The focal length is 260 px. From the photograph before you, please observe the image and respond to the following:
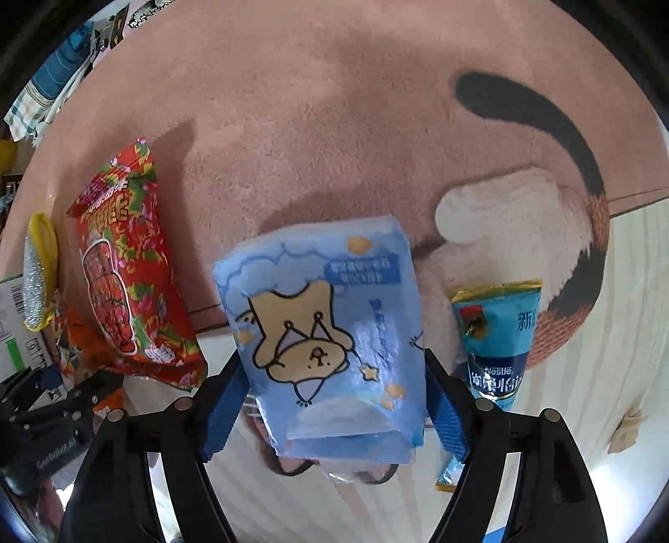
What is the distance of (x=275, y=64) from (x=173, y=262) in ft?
0.309

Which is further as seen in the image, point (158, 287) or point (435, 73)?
point (158, 287)

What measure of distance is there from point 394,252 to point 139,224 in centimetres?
10.6

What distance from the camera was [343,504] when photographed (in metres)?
0.137

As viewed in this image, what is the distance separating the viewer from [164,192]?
0.091 meters

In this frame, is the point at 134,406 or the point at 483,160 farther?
the point at 134,406

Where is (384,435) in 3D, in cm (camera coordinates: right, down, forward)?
(2.0, 5.6, 8.2)

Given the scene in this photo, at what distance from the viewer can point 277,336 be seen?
8.0cm

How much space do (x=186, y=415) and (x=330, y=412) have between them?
0.050 meters

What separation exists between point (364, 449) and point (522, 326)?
7.8 cm

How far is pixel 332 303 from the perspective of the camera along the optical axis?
75 mm

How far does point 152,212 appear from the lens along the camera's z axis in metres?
0.092

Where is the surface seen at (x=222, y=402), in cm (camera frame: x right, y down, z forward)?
(-3.6, 4.0, 7.4)

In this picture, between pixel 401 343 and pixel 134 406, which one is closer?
pixel 401 343

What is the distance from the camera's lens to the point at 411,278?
0.072m

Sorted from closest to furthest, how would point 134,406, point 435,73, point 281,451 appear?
point 435,73
point 281,451
point 134,406

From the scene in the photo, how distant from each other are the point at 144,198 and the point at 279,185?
65mm

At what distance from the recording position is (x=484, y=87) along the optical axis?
0.065 metres

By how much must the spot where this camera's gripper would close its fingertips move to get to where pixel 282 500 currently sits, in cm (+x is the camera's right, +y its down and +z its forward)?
(-3.8, 13.0, 1.4)

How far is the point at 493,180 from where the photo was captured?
0.076 meters

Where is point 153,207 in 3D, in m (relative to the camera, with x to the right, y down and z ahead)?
(-0.080, -0.034, 0.092)

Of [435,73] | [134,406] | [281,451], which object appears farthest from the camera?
[134,406]

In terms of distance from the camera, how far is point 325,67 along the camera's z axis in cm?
7.2

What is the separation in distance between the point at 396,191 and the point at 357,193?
13 millimetres

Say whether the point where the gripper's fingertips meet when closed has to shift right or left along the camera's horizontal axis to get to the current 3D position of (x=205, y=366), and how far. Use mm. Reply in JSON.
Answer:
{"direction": "left", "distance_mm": 61}

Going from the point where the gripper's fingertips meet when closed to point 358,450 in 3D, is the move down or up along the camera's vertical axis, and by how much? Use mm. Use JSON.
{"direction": "down", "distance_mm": 27}

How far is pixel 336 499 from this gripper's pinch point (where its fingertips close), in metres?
0.118
